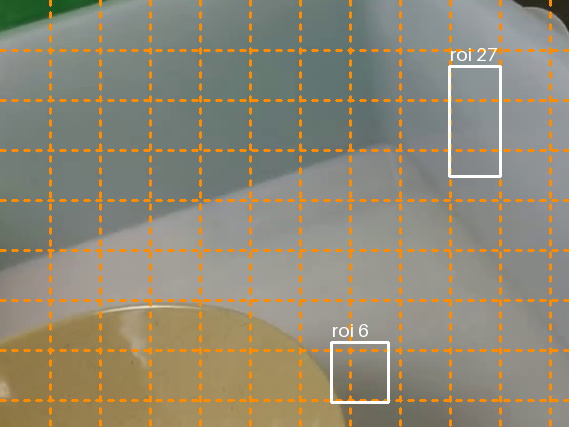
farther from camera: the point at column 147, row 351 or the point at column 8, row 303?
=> point at column 8, row 303
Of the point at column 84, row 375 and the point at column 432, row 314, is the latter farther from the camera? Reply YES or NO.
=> YES
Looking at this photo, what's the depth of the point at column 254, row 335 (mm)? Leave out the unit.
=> 388
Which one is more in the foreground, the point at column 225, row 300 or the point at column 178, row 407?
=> point at column 178, row 407
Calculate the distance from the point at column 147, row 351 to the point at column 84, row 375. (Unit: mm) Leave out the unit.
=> 30
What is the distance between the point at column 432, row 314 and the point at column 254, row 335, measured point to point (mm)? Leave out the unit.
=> 142
